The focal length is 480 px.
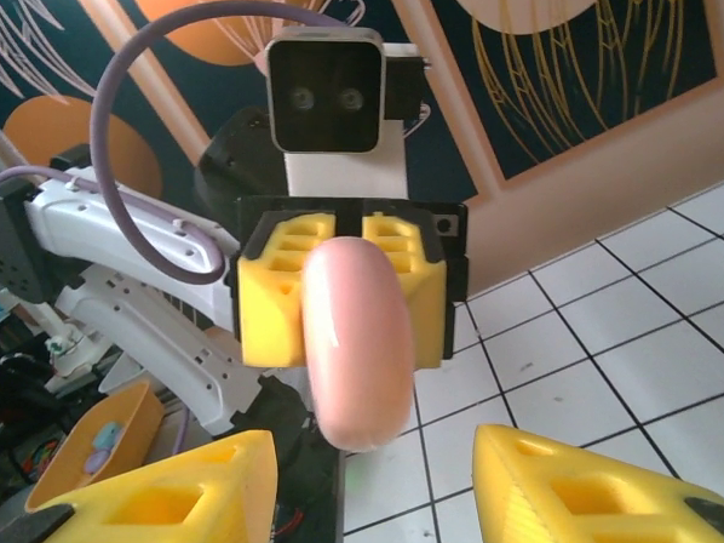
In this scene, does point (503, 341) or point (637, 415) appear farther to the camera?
point (503, 341)

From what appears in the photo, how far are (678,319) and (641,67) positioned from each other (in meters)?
0.363

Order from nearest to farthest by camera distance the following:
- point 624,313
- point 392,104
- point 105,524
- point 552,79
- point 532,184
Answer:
point 105,524 → point 392,104 → point 624,313 → point 552,79 → point 532,184

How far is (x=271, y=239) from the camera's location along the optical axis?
0.155 metres

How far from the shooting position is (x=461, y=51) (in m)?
0.633

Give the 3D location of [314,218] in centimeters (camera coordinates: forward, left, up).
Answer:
(16.8, 1.7, 1.8)

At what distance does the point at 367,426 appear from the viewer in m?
0.094

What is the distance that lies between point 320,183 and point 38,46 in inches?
25.41

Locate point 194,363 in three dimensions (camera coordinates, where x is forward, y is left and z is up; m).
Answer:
(0.438, 0.154, -0.084)

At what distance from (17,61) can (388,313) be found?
771 millimetres

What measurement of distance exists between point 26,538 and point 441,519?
44.1 centimetres

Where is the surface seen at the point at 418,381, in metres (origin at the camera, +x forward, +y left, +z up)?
(0.610, -0.072, -0.140)

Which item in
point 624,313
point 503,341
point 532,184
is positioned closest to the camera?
point 624,313

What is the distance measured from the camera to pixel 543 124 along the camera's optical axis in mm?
674

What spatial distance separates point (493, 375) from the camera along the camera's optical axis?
553mm

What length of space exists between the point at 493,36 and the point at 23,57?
62.5cm

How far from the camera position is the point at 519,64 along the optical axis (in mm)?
641

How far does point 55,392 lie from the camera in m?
1.311

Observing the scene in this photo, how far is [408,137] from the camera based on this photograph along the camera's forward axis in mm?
681

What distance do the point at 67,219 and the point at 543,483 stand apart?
1.228 ft

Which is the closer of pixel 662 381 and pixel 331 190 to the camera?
pixel 331 190

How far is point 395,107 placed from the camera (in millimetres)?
188
